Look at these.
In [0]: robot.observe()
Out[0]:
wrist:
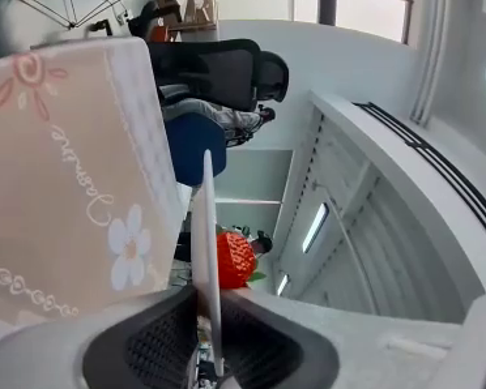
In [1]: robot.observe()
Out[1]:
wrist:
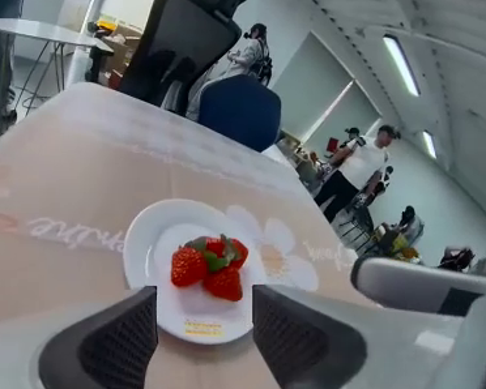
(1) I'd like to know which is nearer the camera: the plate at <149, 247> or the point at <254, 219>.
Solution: The plate at <149, 247>.
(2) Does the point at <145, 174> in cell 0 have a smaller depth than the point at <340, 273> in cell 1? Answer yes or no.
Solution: No.
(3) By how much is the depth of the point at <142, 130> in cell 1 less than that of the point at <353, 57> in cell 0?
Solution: 265 cm.
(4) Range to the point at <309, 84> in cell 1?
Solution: Around 375 cm.
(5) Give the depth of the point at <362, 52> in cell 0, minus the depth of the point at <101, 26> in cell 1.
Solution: 97 cm.
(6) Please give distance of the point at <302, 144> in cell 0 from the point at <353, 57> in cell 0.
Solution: Around 194 cm.
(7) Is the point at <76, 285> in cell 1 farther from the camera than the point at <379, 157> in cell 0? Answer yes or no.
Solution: No.
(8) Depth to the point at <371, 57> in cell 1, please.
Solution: Around 315 cm.
